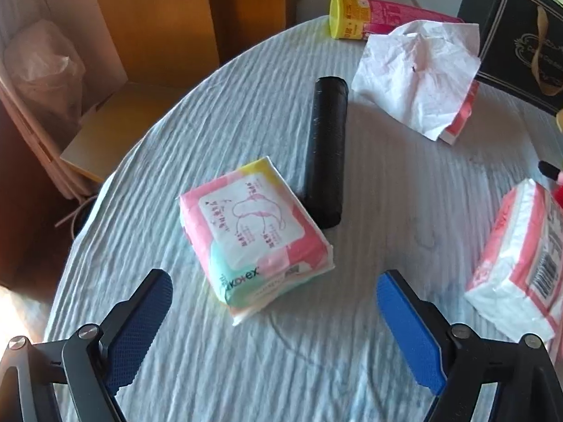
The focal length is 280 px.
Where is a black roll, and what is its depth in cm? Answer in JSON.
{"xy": [326, 151], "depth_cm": 21.1}
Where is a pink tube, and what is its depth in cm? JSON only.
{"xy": [382, 17], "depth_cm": 30.6}
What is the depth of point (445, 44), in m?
0.22
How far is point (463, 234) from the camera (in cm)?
20.4
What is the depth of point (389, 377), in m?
0.15
